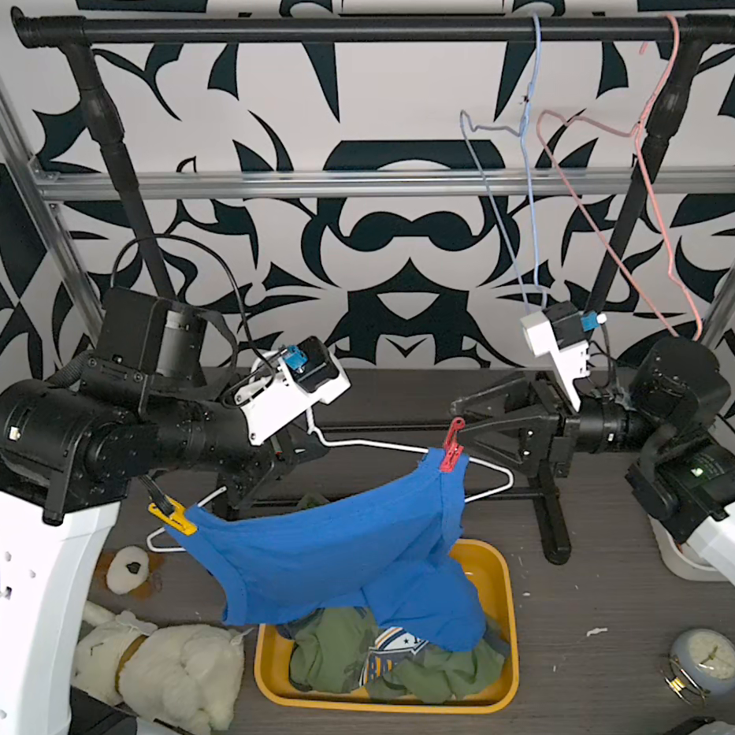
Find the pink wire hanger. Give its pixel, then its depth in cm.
(638, 286), 115.3 cm
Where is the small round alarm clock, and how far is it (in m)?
(711, 658), 0.827 m
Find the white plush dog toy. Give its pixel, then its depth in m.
(188, 677), 0.741 m
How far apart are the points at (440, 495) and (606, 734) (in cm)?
47.6
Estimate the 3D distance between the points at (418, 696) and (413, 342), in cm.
68.1
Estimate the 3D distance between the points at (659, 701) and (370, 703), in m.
0.406
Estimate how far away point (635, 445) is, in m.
0.556
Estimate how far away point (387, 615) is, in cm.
77.0
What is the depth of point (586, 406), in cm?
54.9
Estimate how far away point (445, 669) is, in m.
0.777
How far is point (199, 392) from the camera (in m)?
0.461
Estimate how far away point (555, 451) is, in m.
0.527
